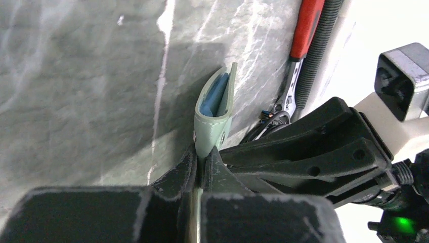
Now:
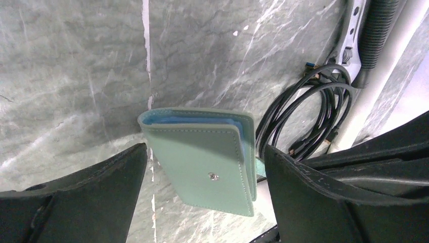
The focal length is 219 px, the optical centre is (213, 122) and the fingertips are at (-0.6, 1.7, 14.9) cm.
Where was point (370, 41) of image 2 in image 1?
[302, 89]
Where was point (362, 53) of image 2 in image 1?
[297, 98]
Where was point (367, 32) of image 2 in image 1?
[300, 83]
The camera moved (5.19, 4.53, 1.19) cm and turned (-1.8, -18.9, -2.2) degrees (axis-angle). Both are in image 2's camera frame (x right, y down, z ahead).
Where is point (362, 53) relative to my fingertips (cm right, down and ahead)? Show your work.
In image 1: (297, 98)
Lens distortion: small
Corrected for the turn = (297, 98) rotated by (1.8, 18.9, 2.2) degrees = (398, 91)
Disparity in y = 91 − 53 = 38 px
Pixels from centre = 91 − 122 = -31 px
Depth = (focal length × move down − pixels from centre × move ahead) ÷ disparity = (219 × 4.53 − (-31) × 1.19) ÷ 38 = (992.07 − (-36.89)) ÷ 38 = 1028.96 ÷ 38 = 27.1 cm
Right of the camera ≈ 18.7 cm
Down from the camera ≈ -8.7 cm
Offset = (right, down, depth) − fingertips = (18.7, -8.7, 27.1) − (-0.6, 1.7, 14.9) = (19.3, -10.4, 12.2) cm
Between the fingers? no
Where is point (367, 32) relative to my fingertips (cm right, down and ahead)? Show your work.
In image 1: (300, 83)
Lens distortion: small
Corrected for the turn = (300, 83) rotated by (1.8, 18.9, 2.2) degrees = (404, 72)
Disparity in y = 72 − 32 = 40 px
Pixels from centre = 72 − 122 = -50 px
Depth = (focal length × move down − pixels from centre × move ahead) ÷ disparity = (219 × 4.53 − (-50) × 1.19) ÷ 40 = (992.07 − (-59.5)) ÷ 40 = 1051.57 ÷ 40 = 26.3 cm
Right of the camera ≈ 18.7 cm
Down from the camera ≈ -10.9 cm
Offset = (right, down, depth) − fingertips = (18.7, -10.9, 26.3) − (-0.6, 1.7, 14.9) = (19.3, -12.6, 11.4) cm
Between the fingers? no
